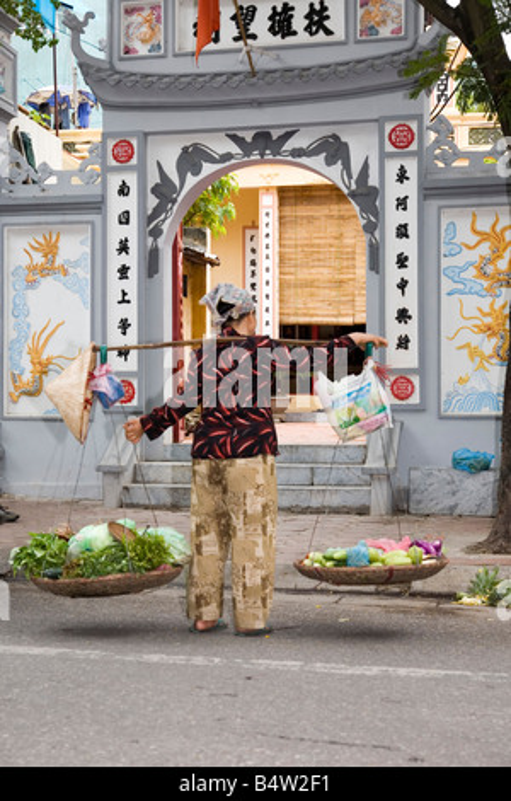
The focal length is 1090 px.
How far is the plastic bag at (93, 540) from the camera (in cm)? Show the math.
Endpoints: (67, 552), (113, 539)
Real span: about 27.4 cm
Apparent span = sqrt((113 - 67)^2 + (552 - 539)^2) = 48 px
Depth = focal length * real span / apparent span = 1090 * 27.4 / 48 = 622.2 cm
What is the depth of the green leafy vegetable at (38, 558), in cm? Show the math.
Endpoints: (10, 555), (67, 555)
Real span: about 34.0 cm
Apparent span = 67 - 10 = 57 px
Depth = focal length * real span / apparent span = 1090 * 34.0 / 57 = 650.2 cm
